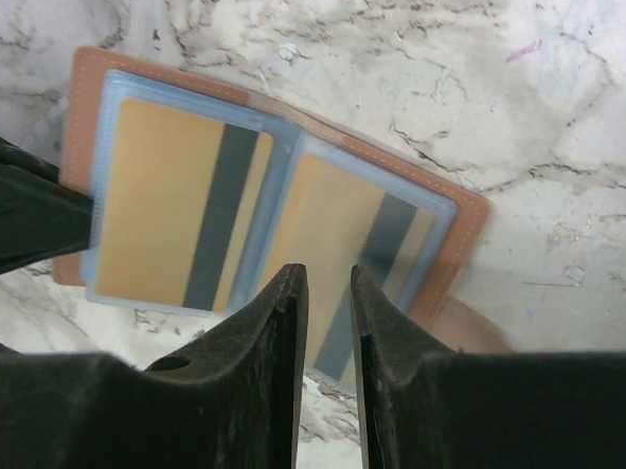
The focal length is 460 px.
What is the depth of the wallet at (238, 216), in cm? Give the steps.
Real size ~ 15.2 cm
Endpoints: (61, 160), (450, 285)
Size in the image = sqrt((450 - 61)**2 + (285 - 160)**2) = 409 px
Depth = focal length * real size / size in the image = 460 * 15.2 / 409 = 17.1 cm
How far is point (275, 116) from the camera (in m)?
0.174
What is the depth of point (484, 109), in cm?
15.3
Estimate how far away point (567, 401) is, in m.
0.031
